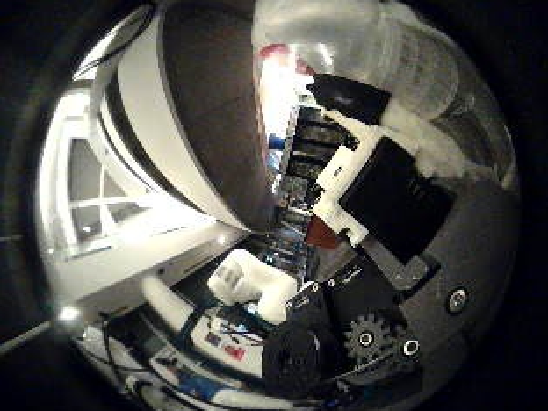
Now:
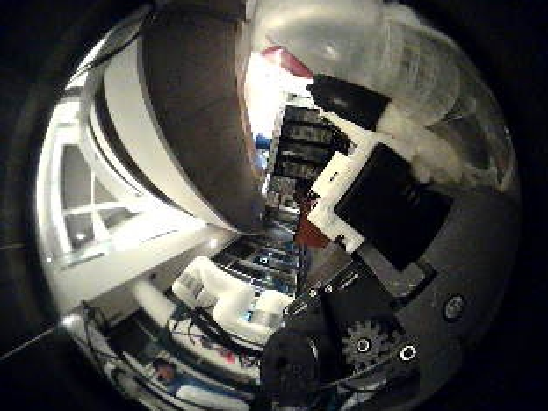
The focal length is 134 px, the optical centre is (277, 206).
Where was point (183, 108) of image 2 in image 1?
[201, 104]
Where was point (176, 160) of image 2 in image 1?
[192, 156]
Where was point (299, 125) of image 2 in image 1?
[310, 125]
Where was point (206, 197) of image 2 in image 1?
[219, 195]
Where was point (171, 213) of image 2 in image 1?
[181, 209]
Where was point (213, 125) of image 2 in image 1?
[229, 123]
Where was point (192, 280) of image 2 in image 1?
[230, 274]
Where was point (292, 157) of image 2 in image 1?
[304, 157]
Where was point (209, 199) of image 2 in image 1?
[223, 196]
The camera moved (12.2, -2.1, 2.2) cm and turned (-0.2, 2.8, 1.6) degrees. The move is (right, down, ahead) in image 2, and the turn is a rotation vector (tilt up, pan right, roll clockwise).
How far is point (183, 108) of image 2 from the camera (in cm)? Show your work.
In image 1: (201, 104)
Lens distortion: too large to triangulate
Depth ≈ 111.7 cm
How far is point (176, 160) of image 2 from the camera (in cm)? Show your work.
In image 1: (192, 156)
Lens distortion: too large to triangulate
Depth ≈ 132.4 cm
